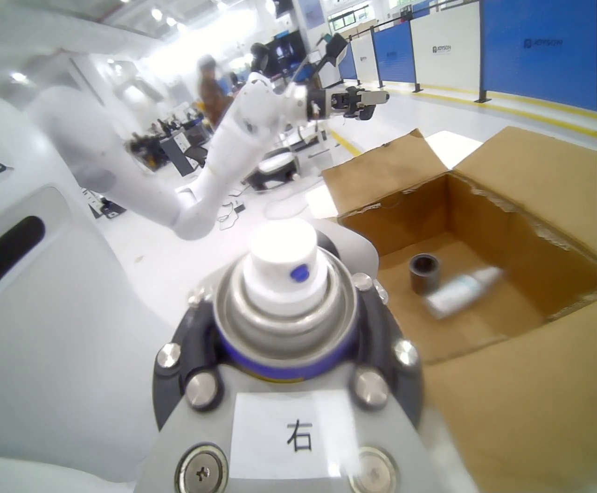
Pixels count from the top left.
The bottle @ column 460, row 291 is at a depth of 0.37 m.
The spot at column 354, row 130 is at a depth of 3.50 m.
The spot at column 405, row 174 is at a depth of 0.45 m.
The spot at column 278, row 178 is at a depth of 2.86 m.
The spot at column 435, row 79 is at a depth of 3.20 m.
